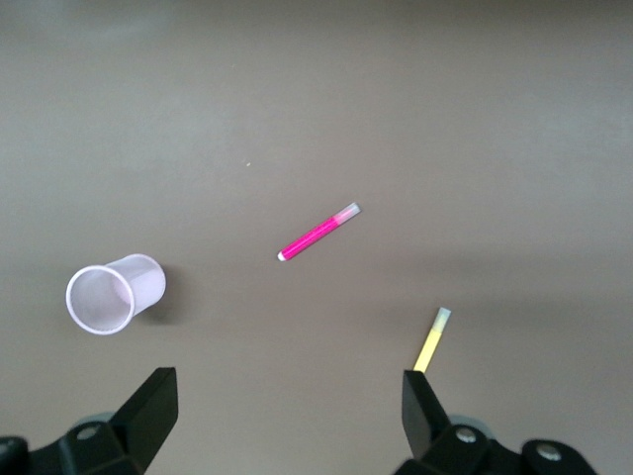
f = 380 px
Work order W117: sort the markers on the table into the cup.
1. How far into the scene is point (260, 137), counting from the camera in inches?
21.2 in
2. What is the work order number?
W117
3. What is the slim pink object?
It is a pink marker pen with a clear, pale cap.
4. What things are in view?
White cup, pink marker, yellow marker, black gripper fingers
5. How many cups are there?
There is one cup.
